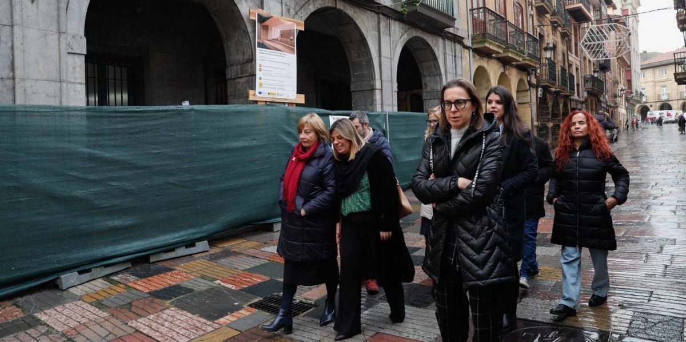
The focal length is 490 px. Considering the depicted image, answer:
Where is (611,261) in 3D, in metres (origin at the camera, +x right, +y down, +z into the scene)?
(2.99, 1.00, 5.45)

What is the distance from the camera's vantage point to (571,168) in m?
3.89

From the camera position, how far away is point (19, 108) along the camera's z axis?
4.64 metres

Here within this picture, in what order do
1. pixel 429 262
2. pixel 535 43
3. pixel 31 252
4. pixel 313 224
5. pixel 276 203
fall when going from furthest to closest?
pixel 535 43
pixel 276 203
pixel 31 252
pixel 313 224
pixel 429 262

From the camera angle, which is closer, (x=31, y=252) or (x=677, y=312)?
(x=677, y=312)

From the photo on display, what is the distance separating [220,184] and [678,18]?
134ft

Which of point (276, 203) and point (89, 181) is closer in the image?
point (89, 181)

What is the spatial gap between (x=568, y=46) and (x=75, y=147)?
34138 mm

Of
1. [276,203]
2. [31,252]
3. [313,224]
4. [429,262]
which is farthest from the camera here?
[276,203]

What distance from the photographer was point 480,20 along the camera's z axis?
18188 millimetres

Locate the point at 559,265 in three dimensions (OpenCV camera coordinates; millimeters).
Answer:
(2393, 1044, 5402)

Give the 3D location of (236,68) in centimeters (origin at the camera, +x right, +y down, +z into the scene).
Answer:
(-203, -195, 933)

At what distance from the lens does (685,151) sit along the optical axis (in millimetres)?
19562

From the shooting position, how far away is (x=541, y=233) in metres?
7.16

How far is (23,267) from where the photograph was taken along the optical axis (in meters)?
4.67

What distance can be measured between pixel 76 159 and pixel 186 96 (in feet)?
22.1

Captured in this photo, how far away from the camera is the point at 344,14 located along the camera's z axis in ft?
38.3

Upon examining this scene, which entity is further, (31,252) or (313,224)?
(31,252)

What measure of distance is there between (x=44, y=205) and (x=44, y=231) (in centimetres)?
26

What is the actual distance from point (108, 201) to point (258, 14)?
511 cm

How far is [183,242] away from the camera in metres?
6.05

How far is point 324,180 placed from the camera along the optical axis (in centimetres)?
385

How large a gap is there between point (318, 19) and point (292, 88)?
468 centimetres
